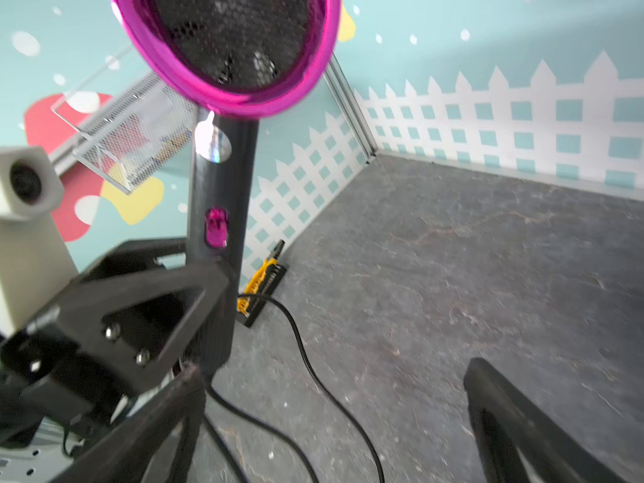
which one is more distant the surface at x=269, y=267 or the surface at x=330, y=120 The more distant is the surface at x=330, y=120.
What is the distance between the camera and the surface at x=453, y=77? About 44.2 cm from the camera.
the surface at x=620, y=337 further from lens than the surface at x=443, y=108 No
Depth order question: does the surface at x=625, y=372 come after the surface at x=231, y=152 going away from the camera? Yes
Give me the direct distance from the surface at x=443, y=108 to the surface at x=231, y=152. Somewhere around 50.1 cm.
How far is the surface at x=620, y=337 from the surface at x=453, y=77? It comes to 39.9 cm.
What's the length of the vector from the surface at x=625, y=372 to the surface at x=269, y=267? 55.2 cm
